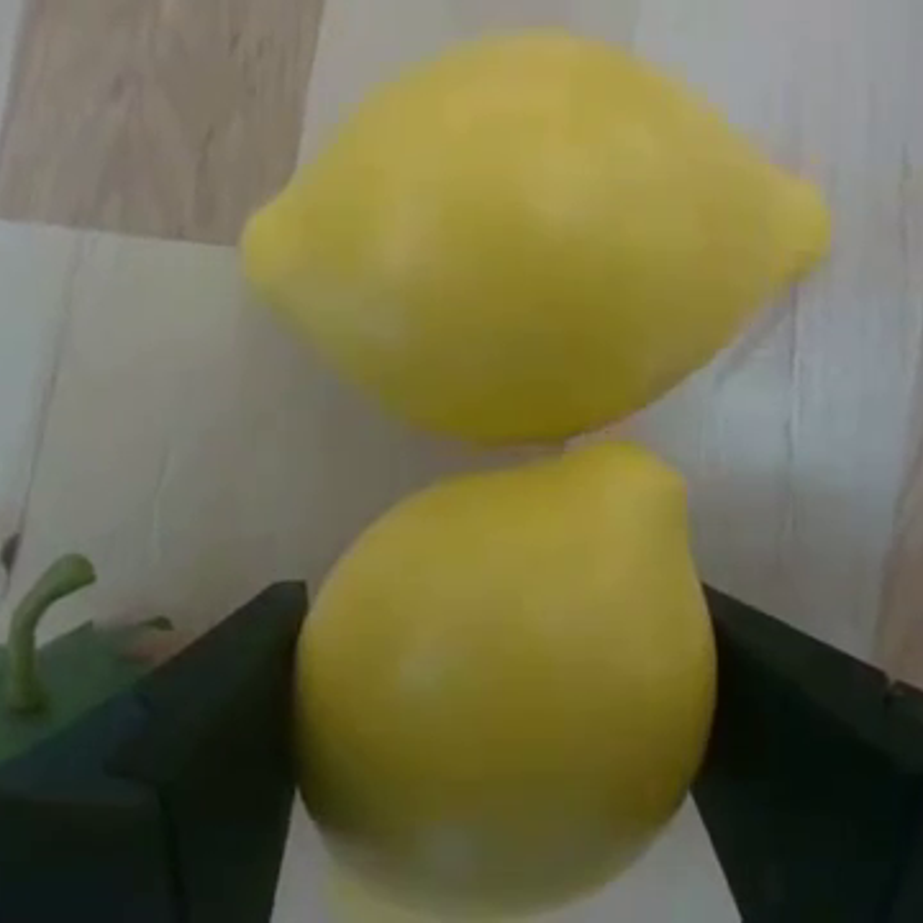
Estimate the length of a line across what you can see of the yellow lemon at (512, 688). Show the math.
Actual span ~ 4.2 cm
Edges: (295, 733), (714, 647)
Span in pixels = sqrt((714 - 295)**2 + (733 - 647)**2) = 428 px
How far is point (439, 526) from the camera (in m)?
0.081
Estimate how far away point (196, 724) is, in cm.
6.7
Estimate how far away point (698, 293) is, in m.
0.082
